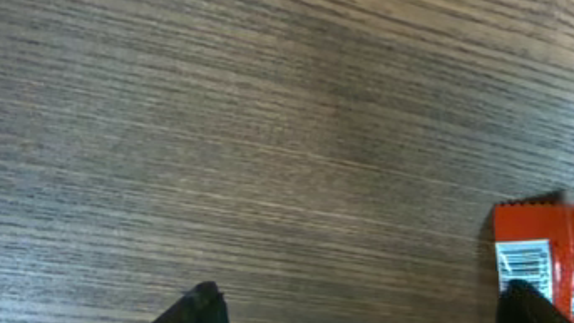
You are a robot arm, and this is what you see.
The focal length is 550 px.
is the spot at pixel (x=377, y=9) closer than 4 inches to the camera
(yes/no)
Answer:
No.
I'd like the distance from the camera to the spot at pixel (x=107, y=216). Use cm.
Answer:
14.4
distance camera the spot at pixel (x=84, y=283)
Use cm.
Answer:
14.8
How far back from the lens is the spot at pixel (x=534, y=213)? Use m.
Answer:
0.154
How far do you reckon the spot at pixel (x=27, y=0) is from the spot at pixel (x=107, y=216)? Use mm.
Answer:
54
